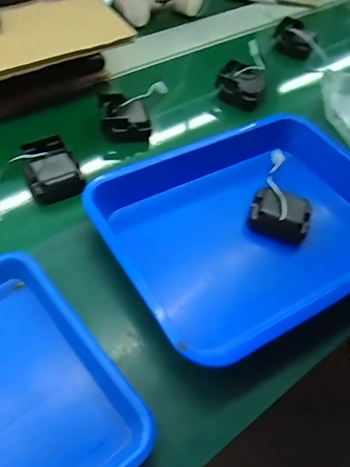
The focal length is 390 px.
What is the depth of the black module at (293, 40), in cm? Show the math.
Edges: (274, 32), (313, 50)
Actual span ≈ 8.4 cm
Span in the image = √((313 - 274)² + (50 - 32)²) = 43 px
Distance from the camera = focal length · actual span / span in the image = 390 · 8.4 / 43 = 76.2 cm
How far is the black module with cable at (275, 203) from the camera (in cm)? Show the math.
Edges: (283, 152), (252, 230)
Actual span ≈ 11.0 cm
Span in the image = √((283 - 252)² + (230 - 152)²) = 84 px
Distance from the camera = focal length · actual span / span in the image = 390 · 11.0 / 84 = 51.1 cm
